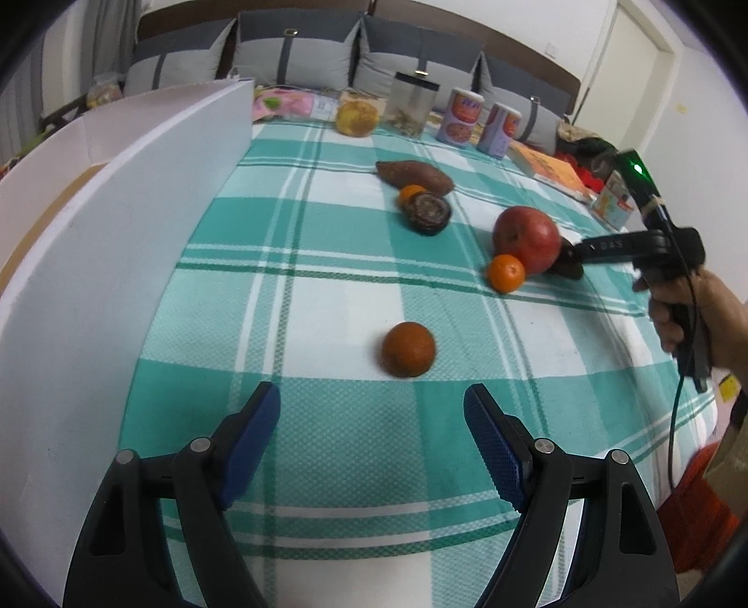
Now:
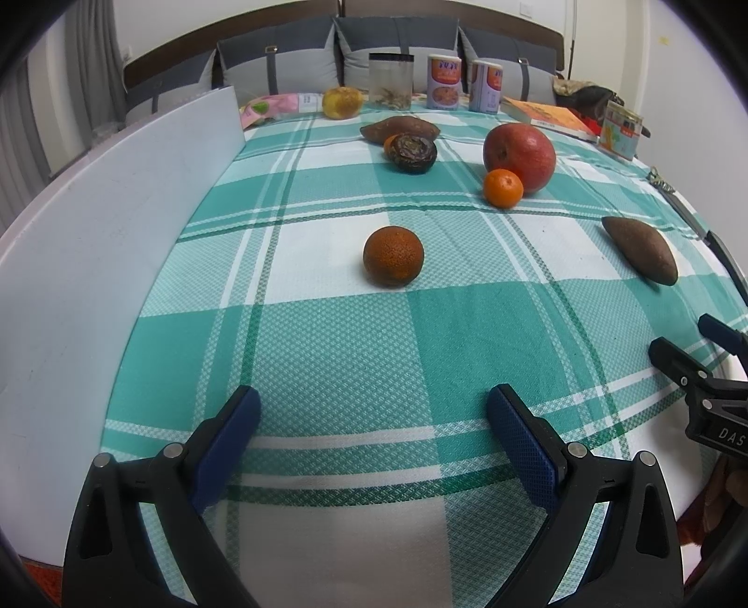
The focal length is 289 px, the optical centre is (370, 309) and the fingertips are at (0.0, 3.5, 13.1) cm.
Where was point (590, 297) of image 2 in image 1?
[558, 395]
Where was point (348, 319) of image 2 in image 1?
[364, 405]
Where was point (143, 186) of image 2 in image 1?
[149, 207]
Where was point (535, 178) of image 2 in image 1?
[537, 268]
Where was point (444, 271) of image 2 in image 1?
[446, 364]
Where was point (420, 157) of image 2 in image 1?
[435, 221]
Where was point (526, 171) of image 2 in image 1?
[531, 261]
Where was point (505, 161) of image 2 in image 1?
[514, 245]
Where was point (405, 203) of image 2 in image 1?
[416, 276]
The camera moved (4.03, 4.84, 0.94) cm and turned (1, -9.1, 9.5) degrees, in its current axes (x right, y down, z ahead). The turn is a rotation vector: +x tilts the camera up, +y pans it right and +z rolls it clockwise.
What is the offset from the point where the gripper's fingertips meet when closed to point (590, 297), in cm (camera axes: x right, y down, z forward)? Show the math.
Match in image 1: (558, 395)
Lens distortion: too large to triangulate
Depth ≈ 14.2 cm
Right of the camera ≈ 13.8 cm
Down from the camera ≈ -0.7 cm
From the fingertips = (right, down, depth) - fingertips = (13.8, -0.7, 14.2) - (0.0, 3.5, 13.1) = (13.8, -4.2, 1.1) cm
Is that point where the fingertips would close? no
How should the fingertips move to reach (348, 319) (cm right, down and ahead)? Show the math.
Match in image 1: (364, 405)
Lens distortion: small
Corrected for the turn = (364, 405) rotated by (-1, 9.1, -9.5) degrees = (427, 408)
Parallax in y = 408 - 319 = 89 px
Pixels from centre = 408 - 309 = 99 px
Depth = (focal length · move down - pixels from centre · move ahead) / parallax = (289 · 4.84 - 99 · 0.94) / 89 = (1398.76 - 93.06) / 89 = 1305.7 / 89 = 14.7 cm
Right of the camera = (x - centre x) · depth / focal length = (348 - 370) · 14.7 / 289 = -1.1 cm
Down from the camera = (y - centre y) · depth / focal length = (319 - 309) · 14.7 / 289 = 0.5 cm
From the fingertips = (right, down, depth) - fingertips = (-1.1, 0.5, 14.7) - (0.0, 3.5, 13.1) = (-1.1, -3.0, 1.6) cm
Is that point where the fingertips would close? no
